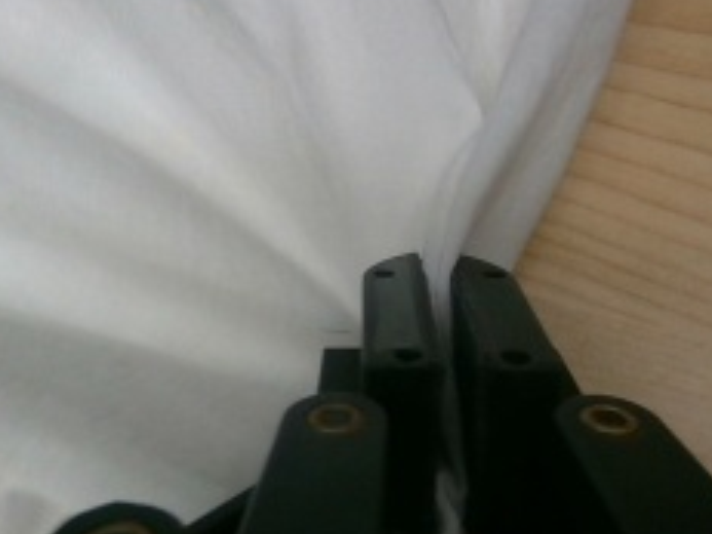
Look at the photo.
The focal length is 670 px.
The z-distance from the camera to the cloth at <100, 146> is 14.7 centimeters.
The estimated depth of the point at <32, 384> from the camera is 13.2 centimeters.
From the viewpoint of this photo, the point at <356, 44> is 13.8 centimeters away.
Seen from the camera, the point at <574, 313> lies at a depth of 13.1 centimeters.
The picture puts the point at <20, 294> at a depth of 13.6 centimeters.
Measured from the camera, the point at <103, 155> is 14.7 centimeters away.
